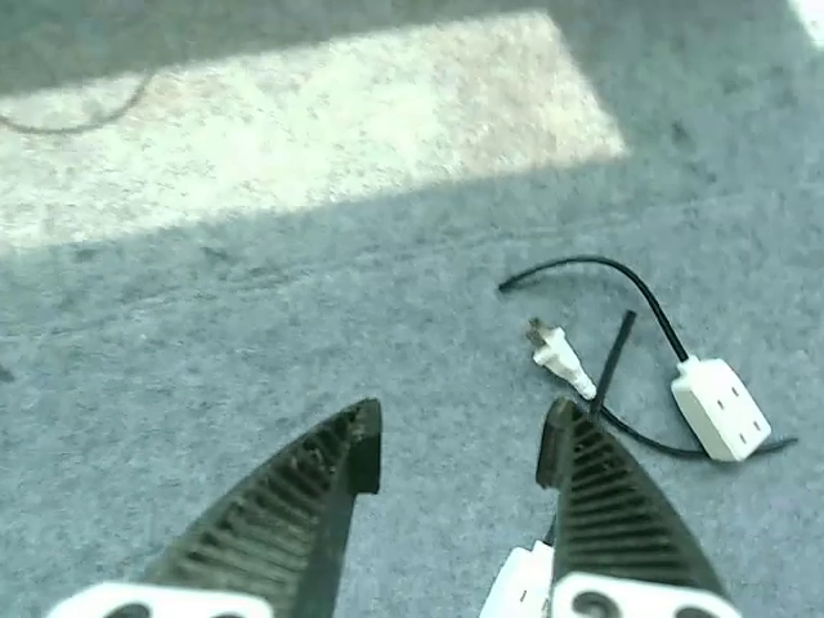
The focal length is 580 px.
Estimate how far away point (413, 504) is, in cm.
29.6
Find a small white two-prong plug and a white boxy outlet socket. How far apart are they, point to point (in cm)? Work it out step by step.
Small white two-prong plug: at (556, 354), depth ≈ 29.3 cm
White boxy outlet socket: at (720, 407), depth ≈ 29.9 cm
Gap in the image plane ≈ 8.9 cm
Depth gap = 29.9 - 29.3 = 0.6 cm
Total distance = sqrt(gap in the image plane^2 + depth gap^2) = sqrt(8.9^2 + 0.6^2) = 8.9 cm
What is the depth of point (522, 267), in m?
0.312
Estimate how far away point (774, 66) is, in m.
0.343
